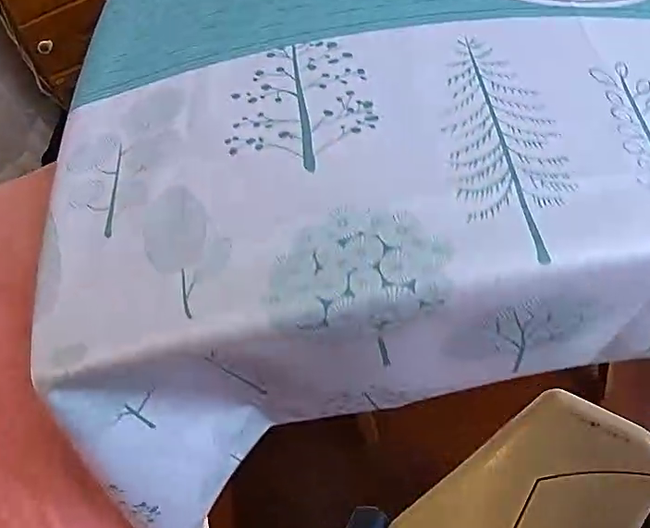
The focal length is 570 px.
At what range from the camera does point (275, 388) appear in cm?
32.9

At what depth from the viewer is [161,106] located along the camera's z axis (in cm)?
34.1

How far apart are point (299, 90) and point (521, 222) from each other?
0.499 ft

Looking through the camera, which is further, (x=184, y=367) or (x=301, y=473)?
(x=301, y=473)

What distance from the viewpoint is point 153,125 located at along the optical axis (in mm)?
334

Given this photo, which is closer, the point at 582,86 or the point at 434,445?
the point at 582,86

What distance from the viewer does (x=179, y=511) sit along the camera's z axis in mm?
375

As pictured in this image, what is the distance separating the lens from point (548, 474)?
0.305ft

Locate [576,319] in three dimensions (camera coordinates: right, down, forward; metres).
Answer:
(0.139, 0.029, 0.294)

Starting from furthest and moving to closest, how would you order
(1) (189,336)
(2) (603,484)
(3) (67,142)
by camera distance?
(3) (67,142) > (1) (189,336) > (2) (603,484)

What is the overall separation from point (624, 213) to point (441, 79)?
128mm

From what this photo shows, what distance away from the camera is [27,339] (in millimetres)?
433

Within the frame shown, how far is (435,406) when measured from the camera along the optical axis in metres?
0.884

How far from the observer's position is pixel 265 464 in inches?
34.82

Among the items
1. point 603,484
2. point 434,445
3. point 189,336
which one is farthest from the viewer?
point 434,445

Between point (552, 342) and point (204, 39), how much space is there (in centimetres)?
30.6

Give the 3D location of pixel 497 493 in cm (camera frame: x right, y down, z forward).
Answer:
(3.1, 4.2, 9.5)

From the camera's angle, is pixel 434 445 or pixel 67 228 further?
pixel 434 445

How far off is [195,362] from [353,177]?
0.121 meters

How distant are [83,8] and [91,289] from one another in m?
0.950

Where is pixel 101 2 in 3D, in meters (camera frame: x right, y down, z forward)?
(-0.470, -0.517, 0.974)

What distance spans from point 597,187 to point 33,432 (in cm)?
42.8

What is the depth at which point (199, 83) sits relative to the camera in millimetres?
344
